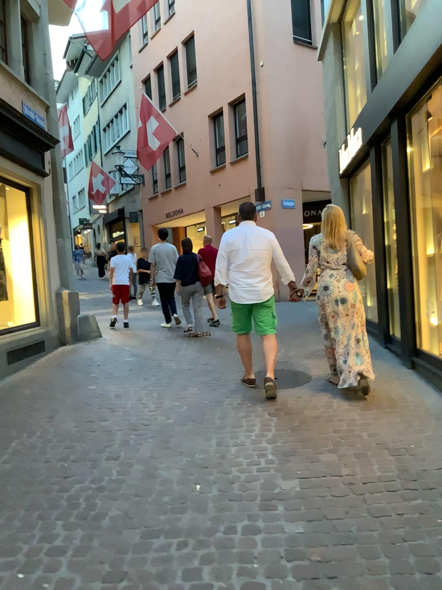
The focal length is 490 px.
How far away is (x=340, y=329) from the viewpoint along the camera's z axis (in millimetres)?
4297

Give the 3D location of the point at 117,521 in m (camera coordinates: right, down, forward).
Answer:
(-0.53, 1.20, 2.53)

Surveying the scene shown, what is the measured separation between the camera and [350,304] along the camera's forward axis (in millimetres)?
4293

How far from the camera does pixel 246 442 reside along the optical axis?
11.2 ft

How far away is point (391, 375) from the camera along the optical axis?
182 inches

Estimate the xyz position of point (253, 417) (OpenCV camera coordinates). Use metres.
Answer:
(0.27, 1.03, 3.92)

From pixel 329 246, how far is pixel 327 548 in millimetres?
2735

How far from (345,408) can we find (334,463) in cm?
102

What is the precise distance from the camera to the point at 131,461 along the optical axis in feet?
10.6

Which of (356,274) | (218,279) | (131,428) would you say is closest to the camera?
(131,428)

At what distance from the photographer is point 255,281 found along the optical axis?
4.44m

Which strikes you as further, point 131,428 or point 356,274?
point 356,274

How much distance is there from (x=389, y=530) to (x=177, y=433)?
5.86 ft

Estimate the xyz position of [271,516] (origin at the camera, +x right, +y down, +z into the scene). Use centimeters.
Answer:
(26, 115, 248)

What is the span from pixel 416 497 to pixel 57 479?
2074 mm

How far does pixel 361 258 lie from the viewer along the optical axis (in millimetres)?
4305

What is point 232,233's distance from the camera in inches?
180

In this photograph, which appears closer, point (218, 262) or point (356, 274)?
point (356, 274)

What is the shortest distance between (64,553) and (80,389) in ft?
8.98

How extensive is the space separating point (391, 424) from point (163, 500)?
1769mm

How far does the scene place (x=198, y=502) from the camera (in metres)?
2.66

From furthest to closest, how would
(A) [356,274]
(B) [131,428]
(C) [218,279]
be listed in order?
1. (C) [218,279]
2. (A) [356,274]
3. (B) [131,428]

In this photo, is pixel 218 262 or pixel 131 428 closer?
pixel 131 428
